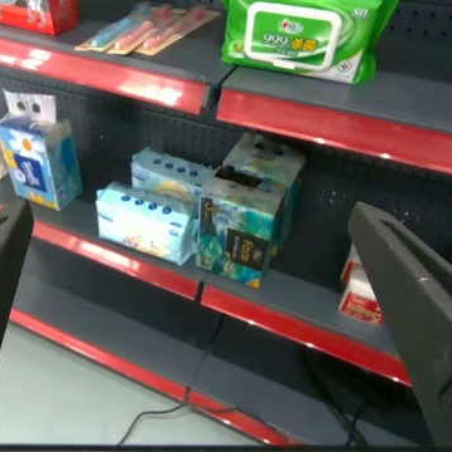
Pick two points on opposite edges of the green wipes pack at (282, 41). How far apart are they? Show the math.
Real size ≈ 18.7 cm
Endpoints: (225, 41), (374, 41)
Size in pixels = 374 − 225 = 149 px
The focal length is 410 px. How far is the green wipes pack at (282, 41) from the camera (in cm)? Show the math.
Depth = focal length × real size / size in pixels = 410 × 18.7 / 149 = 51.5 cm
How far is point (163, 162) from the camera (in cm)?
91.2
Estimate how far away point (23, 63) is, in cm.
63.4
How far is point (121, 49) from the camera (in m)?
0.598
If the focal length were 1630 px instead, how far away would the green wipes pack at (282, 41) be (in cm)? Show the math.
Depth = focal length × real size / size in pixels = 1630 × 18.7 / 149 = 204.6 cm
